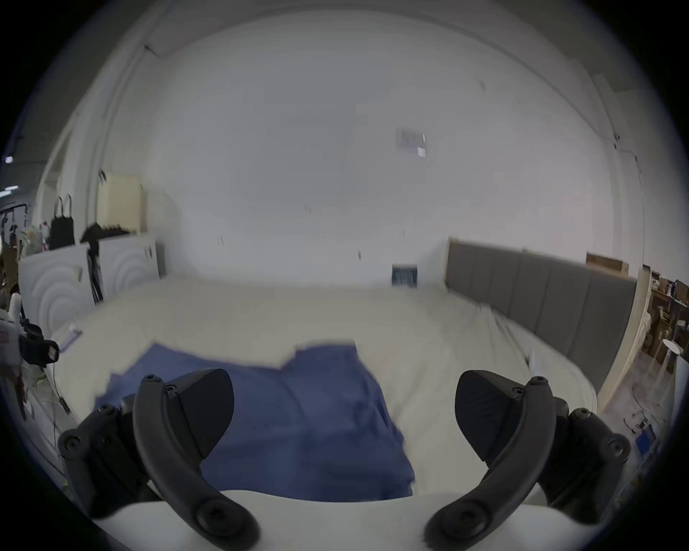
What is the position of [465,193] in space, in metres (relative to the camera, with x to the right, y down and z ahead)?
(0.864, -0.583, 1.207)

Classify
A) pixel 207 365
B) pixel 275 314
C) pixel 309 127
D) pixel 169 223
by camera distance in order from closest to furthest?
pixel 207 365, pixel 275 314, pixel 309 127, pixel 169 223

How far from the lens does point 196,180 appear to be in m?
1.177

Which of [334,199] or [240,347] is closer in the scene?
[240,347]

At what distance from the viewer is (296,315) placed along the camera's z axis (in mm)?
788

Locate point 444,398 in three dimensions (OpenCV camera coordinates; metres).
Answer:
(0.226, 0.277, 0.372)

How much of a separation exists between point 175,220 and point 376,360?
1.770m

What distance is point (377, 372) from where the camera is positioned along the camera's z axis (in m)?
0.473

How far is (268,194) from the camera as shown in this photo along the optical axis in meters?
1.220

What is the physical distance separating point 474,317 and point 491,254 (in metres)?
0.313

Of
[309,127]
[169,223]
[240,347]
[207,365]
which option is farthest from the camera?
[169,223]

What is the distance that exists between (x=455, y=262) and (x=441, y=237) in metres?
0.237

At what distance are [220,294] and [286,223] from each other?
2.000ft

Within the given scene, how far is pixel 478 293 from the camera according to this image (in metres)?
0.868

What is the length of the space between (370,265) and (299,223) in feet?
1.772

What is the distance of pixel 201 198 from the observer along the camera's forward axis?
121.2 cm

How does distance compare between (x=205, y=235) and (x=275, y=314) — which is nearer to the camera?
(x=275, y=314)

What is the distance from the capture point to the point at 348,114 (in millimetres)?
1089

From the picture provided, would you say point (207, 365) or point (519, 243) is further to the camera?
point (519, 243)

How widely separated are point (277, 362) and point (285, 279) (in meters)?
0.911

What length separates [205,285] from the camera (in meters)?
1.092

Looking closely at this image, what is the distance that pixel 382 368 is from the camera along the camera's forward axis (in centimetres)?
49.0

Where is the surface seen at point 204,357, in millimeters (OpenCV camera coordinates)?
(-392, 228, 453)
